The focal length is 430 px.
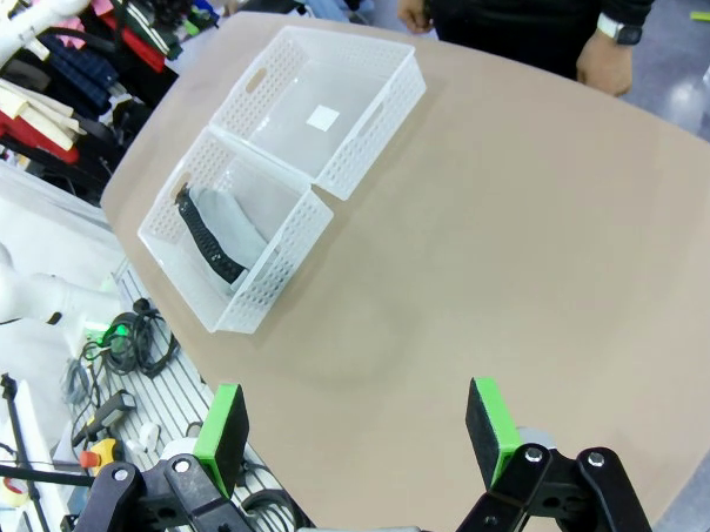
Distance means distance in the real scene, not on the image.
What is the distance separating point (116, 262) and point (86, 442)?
4.794 ft

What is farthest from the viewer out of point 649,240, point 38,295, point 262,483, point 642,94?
point 642,94

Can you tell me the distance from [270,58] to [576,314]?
59.7 cm

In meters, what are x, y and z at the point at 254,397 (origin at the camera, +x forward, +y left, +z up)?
(0.518, 0.128, -0.168)

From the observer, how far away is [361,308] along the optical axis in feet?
1.59

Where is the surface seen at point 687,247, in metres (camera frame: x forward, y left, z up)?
(0.326, -0.323, 0.019)

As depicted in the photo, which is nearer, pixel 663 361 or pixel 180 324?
pixel 663 361

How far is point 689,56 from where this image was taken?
45.90 inches

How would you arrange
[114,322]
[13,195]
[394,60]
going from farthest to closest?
[13,195]
[114,322]
[394,60]

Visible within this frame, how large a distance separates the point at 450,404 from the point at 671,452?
0.740 ft

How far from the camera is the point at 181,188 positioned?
599 millimetres

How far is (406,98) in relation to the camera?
518mm

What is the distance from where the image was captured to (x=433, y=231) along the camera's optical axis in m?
0.47

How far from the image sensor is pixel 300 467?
0.45 m

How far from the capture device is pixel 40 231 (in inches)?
65.19

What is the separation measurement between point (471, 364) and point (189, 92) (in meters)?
0.85

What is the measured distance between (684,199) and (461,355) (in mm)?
287

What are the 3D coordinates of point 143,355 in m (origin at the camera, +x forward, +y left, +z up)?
(0.854, 0.467, -0.197)

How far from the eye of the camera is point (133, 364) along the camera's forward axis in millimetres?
851

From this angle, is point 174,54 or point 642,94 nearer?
point 642,94

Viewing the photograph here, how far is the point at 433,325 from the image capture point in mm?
435

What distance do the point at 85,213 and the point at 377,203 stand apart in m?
2.19

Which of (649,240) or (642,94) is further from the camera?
(642,94)
